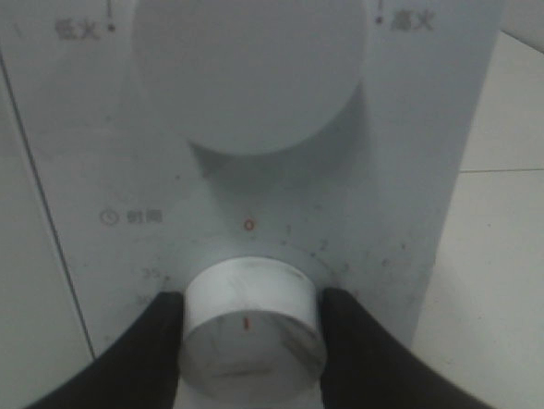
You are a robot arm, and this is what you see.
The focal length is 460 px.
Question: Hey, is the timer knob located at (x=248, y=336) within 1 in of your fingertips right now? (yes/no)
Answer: yes

